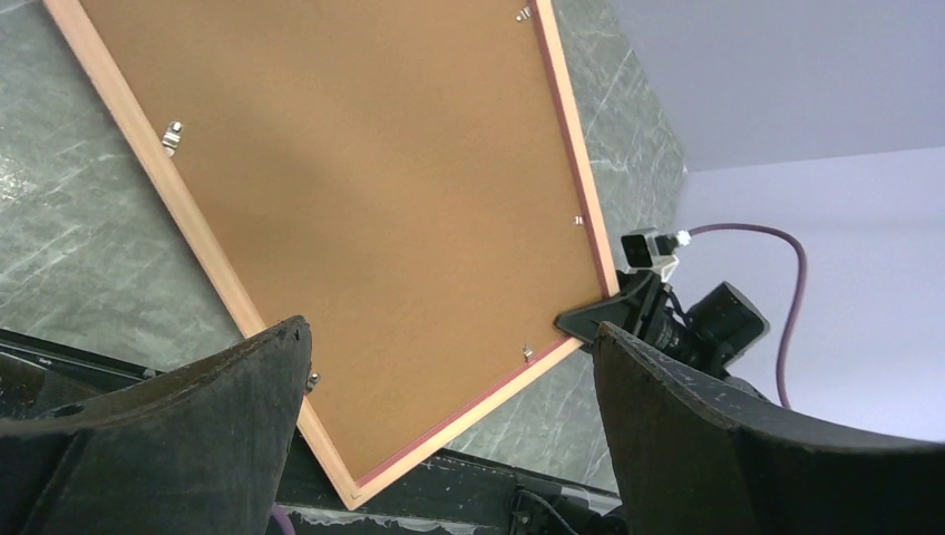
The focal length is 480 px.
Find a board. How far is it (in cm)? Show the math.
Position in the image: (376, 177)
Edges: (197, 256), (558, 39)
Span in the image = √((558 − 197)² + (256 − 39)²) = 421 px
Physical span ≈ 32.7 cm
Distance = focal length × physical span / span in the image = 480 × 32.7 / 421 = 37.3 cm
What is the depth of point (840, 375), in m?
0.762
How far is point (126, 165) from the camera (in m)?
0.290
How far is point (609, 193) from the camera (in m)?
0.773
